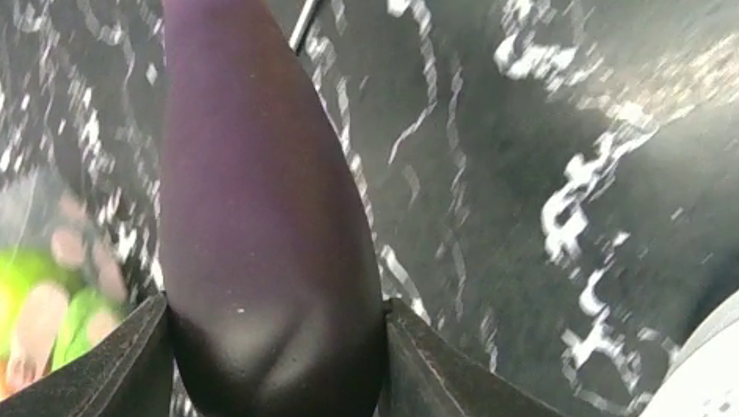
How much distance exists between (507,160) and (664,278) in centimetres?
7.6

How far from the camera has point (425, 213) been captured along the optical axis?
323 millimetres

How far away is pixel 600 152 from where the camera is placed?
0.282 m

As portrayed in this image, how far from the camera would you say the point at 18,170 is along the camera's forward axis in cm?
49.8

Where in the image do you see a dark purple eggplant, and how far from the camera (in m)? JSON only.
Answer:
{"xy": [262, 182], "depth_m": 0.133}

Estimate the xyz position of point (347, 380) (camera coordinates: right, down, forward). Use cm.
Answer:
(-0.4, 3.1, 12.3)

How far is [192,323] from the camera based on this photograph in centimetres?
12.4

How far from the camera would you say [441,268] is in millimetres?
321

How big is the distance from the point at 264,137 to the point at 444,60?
18.6 cm

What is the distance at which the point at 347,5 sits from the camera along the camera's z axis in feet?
1.093

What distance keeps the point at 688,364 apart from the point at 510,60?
14.2 cm

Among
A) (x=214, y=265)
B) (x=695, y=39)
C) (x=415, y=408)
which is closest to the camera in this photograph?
(x=415, y=408)

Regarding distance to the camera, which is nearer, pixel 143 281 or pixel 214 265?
pixel 214 265

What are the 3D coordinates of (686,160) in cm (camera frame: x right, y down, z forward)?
(11.5, -1.8, 26.7)

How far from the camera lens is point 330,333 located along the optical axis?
0.397 feet

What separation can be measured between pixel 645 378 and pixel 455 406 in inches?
8.71

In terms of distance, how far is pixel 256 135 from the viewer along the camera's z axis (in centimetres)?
14.0

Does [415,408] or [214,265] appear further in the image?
[214,265]
